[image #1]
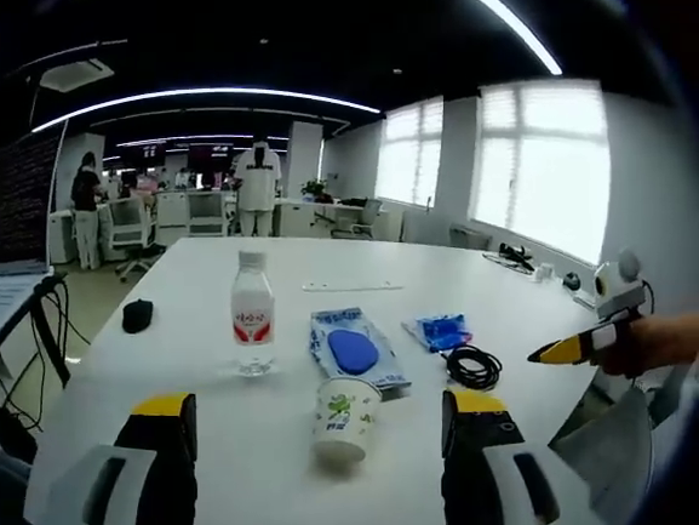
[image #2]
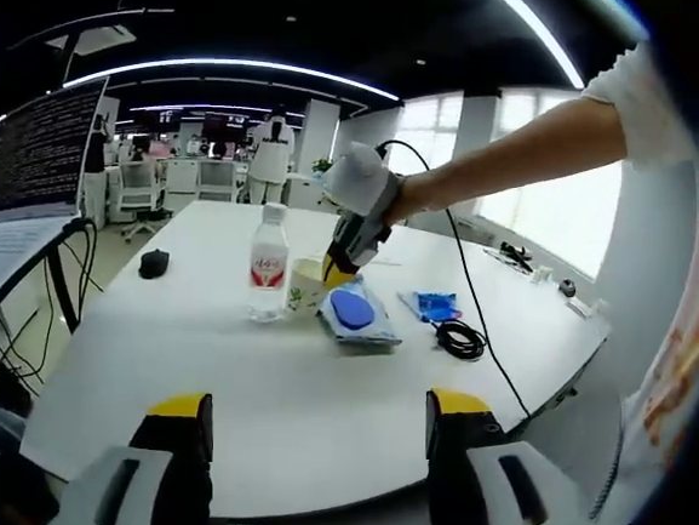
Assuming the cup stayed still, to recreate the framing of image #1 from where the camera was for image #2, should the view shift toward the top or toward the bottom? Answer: Toward the top.
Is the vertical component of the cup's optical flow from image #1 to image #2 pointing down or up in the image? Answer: Up.
